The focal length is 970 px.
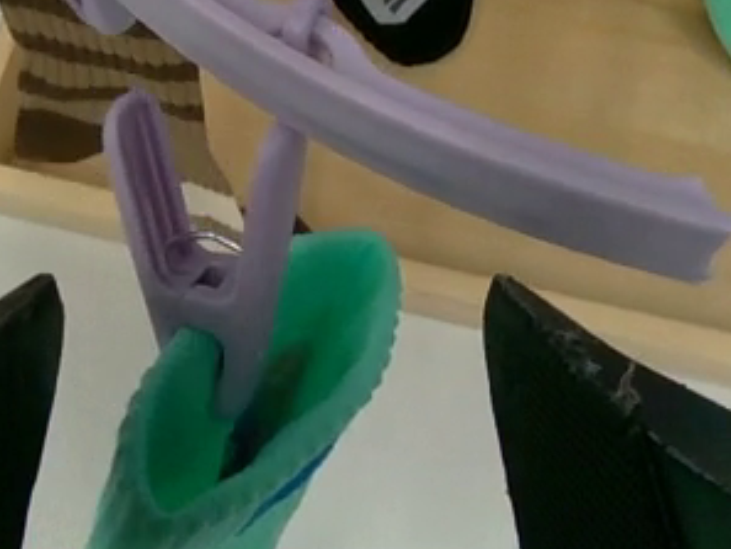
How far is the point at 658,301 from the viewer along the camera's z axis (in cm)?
55.0

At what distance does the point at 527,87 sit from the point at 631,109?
0.203ft

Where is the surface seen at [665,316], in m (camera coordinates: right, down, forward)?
(0.164, 0.021, 0.548)

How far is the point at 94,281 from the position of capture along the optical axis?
54.2cm

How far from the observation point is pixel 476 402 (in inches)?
21.12

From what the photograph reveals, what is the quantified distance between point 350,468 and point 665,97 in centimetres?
28.5

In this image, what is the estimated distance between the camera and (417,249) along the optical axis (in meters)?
0.55

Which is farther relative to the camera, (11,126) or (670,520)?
(11,126)

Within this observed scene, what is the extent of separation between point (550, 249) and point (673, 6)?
175 mm

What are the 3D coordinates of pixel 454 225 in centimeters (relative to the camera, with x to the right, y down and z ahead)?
(5.0, -2.9, 55.6)

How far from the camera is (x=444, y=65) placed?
58.0 cm

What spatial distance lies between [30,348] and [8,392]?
0.01 m

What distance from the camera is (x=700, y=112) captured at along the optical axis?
57.9 centimetres

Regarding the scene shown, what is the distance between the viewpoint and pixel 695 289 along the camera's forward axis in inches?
21.73

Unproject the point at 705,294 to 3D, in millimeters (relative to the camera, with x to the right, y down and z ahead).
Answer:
(187, 9, 552)

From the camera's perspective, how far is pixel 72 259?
0.55m

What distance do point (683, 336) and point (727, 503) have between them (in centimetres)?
44.3

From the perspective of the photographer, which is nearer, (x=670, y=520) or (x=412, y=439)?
(x=670, y=520)

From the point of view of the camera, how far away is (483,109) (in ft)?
1.88

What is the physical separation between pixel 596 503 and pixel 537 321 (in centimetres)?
2.9
